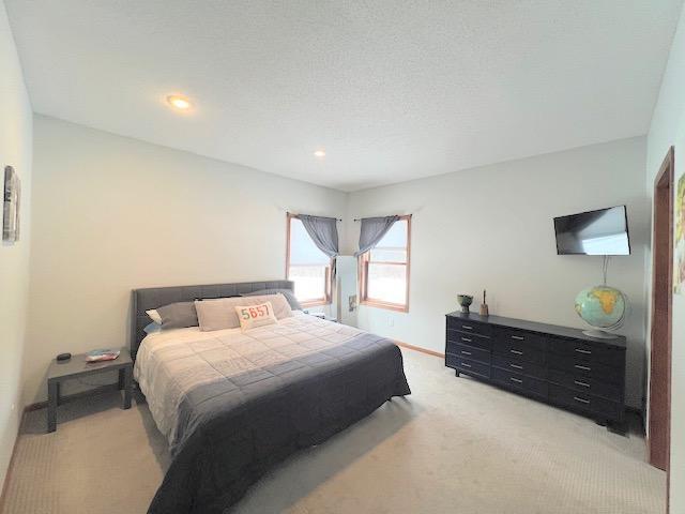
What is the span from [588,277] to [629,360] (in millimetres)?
820

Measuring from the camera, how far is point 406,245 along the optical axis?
4.48m

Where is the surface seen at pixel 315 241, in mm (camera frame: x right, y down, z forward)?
(-454, -258, 4691)

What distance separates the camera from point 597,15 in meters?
1.36

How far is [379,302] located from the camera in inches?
193

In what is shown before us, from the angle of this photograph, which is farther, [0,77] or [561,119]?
[561,119]

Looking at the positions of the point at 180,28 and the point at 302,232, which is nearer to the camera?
the point at 180,28

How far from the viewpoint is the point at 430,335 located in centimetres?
412

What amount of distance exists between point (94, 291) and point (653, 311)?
475 centimetres

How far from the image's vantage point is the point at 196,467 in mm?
1461

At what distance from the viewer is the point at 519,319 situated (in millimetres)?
3285

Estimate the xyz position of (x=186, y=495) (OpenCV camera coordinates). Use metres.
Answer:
(-0.79, 1.20, 1.43)

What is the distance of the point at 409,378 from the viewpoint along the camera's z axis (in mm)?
3330

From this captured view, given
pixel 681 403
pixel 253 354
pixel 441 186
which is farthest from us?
pixel 441 186

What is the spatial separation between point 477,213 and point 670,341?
7.93 ft

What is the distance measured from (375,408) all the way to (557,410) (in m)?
1.79

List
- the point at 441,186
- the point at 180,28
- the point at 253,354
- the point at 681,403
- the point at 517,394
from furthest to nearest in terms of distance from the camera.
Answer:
the point at 441,186 → the point at 517,394 → the point at 253,354 → the point at 180,28 → the point at 681,403

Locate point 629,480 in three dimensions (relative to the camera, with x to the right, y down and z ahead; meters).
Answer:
(1.89, 1.47, 1.86)

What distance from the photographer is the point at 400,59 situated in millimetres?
1681

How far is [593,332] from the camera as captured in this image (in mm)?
2711

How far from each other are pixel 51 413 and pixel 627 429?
470cm

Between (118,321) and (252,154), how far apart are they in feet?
7.59

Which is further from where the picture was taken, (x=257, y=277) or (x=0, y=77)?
(x=257, y=277)
